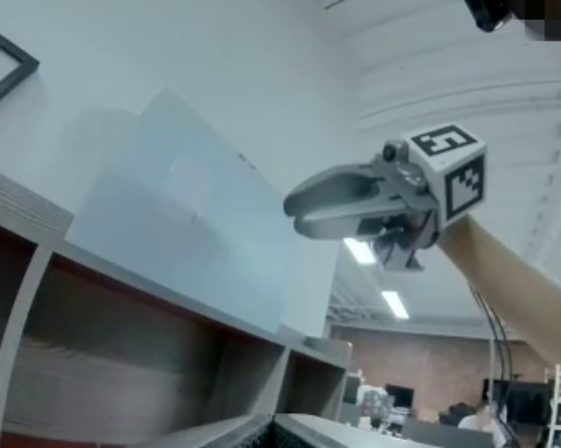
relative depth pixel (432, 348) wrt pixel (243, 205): 12.5ft.
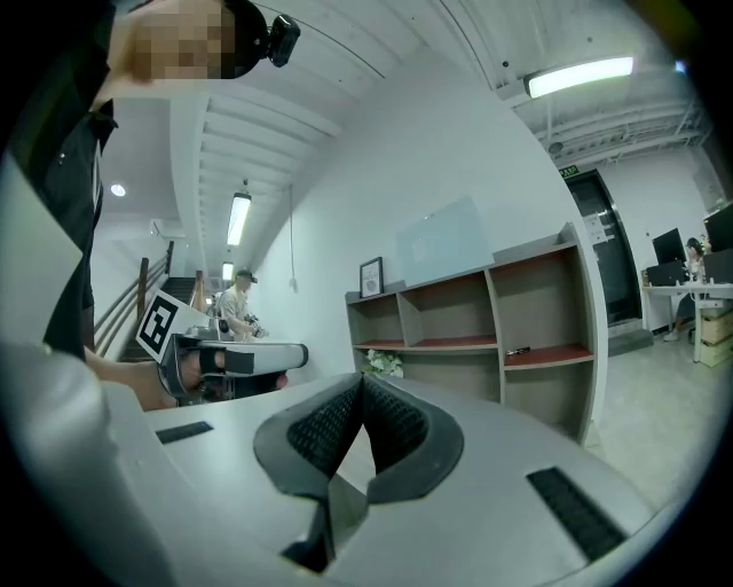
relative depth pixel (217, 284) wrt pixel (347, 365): 8.2ft.
